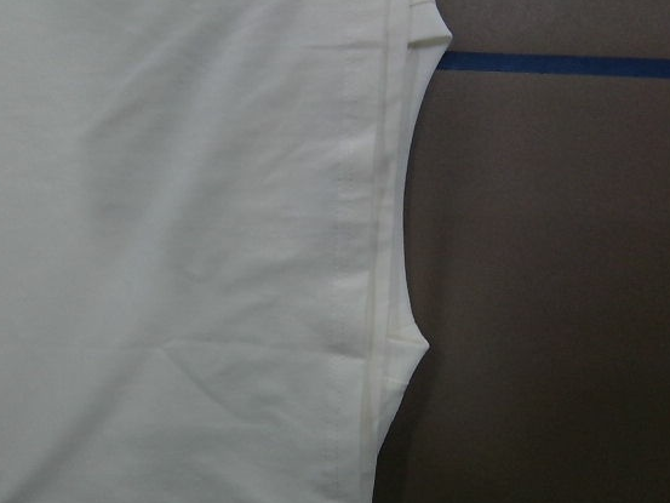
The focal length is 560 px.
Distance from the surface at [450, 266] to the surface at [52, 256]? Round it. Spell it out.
Twenty-two centimetres.
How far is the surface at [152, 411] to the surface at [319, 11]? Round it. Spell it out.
Twenty-three centimetres.
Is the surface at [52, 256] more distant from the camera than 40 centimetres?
No.
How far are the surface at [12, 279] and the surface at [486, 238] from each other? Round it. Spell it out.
Twenty-six centimetres.
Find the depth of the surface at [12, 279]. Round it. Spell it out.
Thirty-one centimetres.
